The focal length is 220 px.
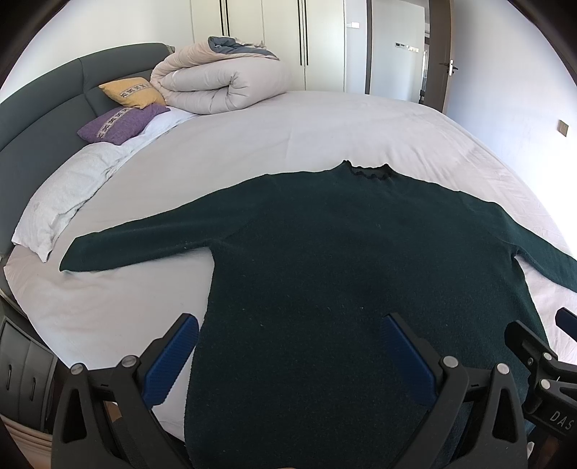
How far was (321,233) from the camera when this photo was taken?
0.307 m

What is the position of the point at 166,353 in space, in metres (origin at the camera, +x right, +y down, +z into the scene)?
(-0.053, 0.046, 0.075)

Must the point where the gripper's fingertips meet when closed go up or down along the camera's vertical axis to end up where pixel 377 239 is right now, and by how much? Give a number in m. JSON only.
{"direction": "up", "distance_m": 0.044}

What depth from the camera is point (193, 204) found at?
0.367m

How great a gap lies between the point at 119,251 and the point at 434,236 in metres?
0.523

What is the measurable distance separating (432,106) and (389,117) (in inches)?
66.73

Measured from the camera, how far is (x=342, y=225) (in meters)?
0.316

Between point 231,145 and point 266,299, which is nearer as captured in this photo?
point 266,299

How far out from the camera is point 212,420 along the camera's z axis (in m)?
0.146

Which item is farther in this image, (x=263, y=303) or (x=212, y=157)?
(x=212, y=157)

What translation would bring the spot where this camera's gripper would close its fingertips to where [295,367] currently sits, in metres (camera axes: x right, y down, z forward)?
(0.004, 0.082, 0.057)

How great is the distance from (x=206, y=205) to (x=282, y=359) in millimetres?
286

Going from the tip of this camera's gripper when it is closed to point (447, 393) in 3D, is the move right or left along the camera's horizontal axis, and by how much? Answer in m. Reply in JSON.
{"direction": "right", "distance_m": 0.053}

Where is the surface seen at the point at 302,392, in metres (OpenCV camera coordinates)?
(0.010, 0.135, 0.170)

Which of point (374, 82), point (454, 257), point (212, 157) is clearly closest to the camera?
point (454, 257)

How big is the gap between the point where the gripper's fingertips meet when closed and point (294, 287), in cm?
12.1

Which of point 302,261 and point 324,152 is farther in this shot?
point 324,152

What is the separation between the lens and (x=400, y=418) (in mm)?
140

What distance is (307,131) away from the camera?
59.0 cm

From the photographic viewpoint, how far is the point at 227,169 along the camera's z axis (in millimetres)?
445

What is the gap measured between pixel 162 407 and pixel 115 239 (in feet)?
1.020

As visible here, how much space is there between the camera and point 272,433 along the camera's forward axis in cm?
14.1

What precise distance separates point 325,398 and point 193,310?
0.168 meters

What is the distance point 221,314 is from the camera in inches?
8.91

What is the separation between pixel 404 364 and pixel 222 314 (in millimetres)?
194

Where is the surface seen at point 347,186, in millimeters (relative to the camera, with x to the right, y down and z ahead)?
(102, -107, 384)

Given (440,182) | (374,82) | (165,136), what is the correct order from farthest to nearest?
(374,82), (165,136), (440,182)
